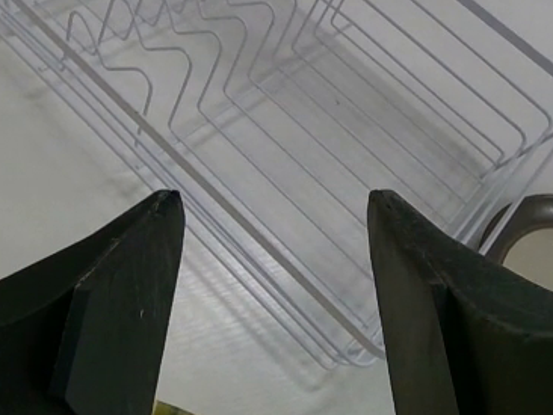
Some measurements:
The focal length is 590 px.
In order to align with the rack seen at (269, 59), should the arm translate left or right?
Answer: Left.
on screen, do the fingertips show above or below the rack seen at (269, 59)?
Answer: Below.
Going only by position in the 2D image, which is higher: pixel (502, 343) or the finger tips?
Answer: The finger tips.
